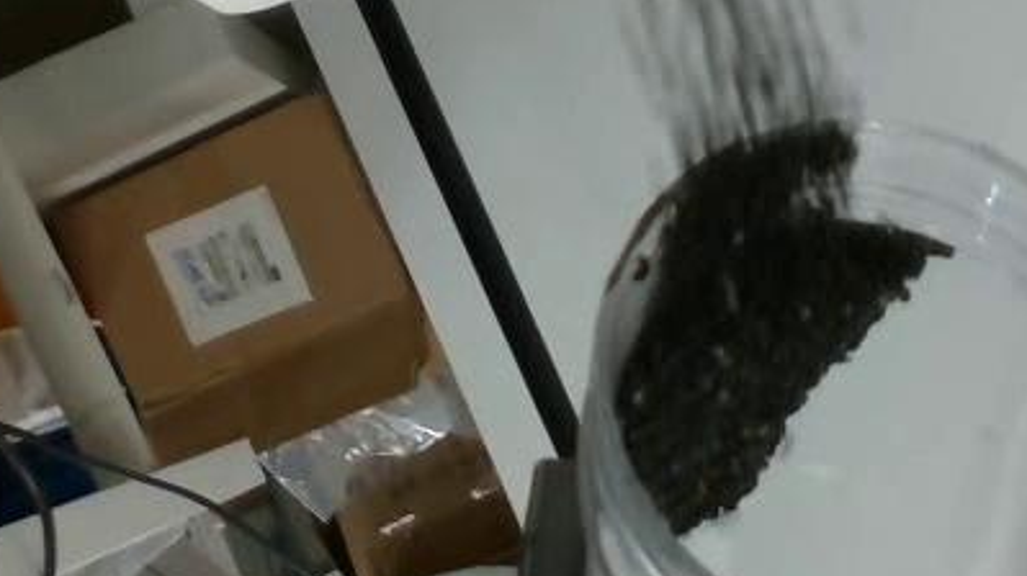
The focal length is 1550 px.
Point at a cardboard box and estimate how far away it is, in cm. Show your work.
Pixel: (238, 271)
Endpoints: (184, 152), (308, 427)
Span in the image = √((308 − 184)² + (427 − 152)²) = 302 px
True span ≈ 22.2 cm
Depth = focal length × true span / span in the image = 1550 × 22.2 / 302 = 113.9 cm
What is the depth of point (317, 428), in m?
1.16
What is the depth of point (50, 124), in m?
1.04
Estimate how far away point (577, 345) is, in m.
1.04
